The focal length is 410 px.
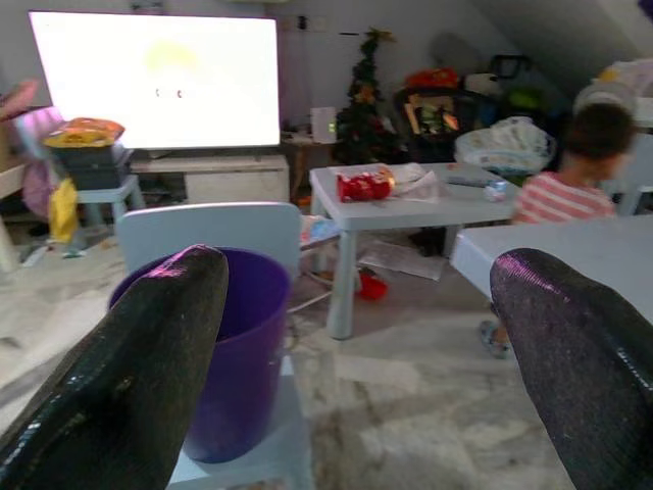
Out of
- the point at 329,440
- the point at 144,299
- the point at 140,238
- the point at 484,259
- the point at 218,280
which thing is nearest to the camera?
the point at 144,299

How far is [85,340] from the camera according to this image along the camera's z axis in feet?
0.204

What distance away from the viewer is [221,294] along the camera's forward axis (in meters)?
0.102

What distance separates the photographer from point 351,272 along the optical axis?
1.336 metres

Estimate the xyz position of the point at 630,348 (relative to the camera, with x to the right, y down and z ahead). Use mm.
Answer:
(45, 17, 61)

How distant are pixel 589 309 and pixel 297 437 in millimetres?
820

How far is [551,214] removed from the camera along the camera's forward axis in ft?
3.742

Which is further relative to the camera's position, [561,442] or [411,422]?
[411,422]

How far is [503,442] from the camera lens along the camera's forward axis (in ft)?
3.533

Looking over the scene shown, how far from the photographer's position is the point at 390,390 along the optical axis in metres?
1.234

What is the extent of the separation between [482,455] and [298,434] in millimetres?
539

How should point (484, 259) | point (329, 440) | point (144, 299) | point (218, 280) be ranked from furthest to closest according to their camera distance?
point (329, 440) > point (484, 259) > point (218, 280) > point (144, 299)

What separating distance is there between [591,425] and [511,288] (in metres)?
0.032

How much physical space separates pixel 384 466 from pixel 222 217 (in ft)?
2.359

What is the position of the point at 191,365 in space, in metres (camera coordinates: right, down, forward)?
(-0.026, 0.024, 0.078)

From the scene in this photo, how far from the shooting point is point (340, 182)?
4.409ft

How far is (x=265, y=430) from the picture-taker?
76.2cm

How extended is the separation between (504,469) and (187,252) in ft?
3.865

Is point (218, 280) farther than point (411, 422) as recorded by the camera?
No

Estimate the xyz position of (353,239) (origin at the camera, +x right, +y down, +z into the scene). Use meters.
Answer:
(0.079, 0.008, 1.289)

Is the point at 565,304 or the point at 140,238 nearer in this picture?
the point at 565,304

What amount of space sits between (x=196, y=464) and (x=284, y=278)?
0.361 metres

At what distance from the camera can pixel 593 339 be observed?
6.7 cm
